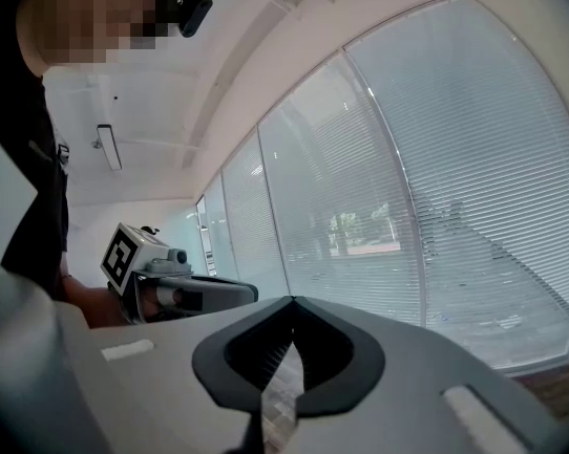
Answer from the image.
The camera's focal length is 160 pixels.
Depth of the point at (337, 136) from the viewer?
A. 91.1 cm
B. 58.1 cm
A. 91.1 cm
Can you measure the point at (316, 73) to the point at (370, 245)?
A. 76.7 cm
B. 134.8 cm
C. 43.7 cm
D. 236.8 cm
B. 134.8 cm
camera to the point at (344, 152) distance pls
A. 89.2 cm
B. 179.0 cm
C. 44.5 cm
A. 89.2 cm
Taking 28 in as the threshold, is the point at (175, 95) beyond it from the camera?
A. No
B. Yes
B. Yes
